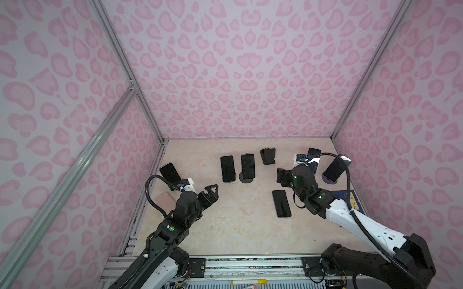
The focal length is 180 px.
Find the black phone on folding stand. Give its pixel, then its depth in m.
(280, 201), 0.936 m
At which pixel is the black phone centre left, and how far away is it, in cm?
(228, 169), 96.8 cm
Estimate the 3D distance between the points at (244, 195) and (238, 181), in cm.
8.8
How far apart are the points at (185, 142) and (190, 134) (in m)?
0.066
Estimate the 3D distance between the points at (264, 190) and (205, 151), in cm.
45.3
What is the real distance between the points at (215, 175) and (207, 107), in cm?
40.7
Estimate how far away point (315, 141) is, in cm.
122.1
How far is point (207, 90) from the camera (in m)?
0.995
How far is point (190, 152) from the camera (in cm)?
115.7
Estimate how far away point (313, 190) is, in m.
0.610
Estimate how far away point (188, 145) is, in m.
1.198
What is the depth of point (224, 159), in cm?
95.4
